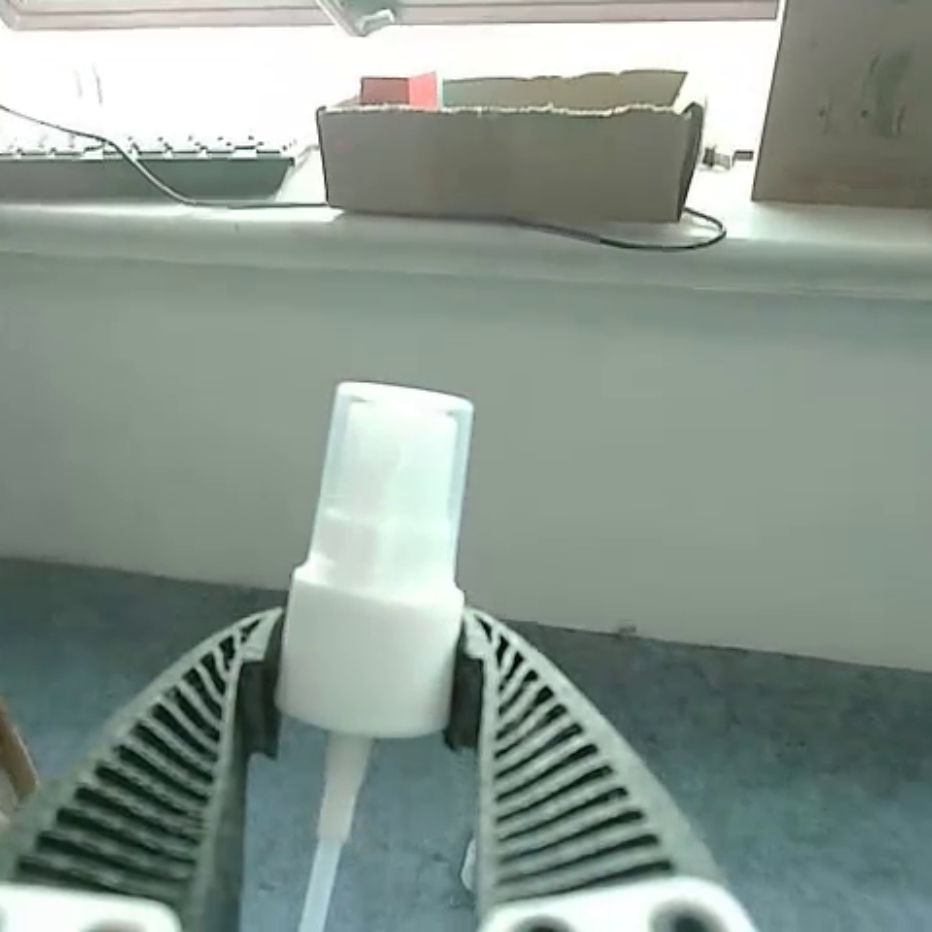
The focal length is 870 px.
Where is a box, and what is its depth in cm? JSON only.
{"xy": [579, 150], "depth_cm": 38.8}
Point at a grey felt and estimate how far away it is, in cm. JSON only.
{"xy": [841, 787], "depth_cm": 45.4}
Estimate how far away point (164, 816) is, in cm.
8.7
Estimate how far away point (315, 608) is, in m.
0.117
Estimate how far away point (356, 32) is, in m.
0.789
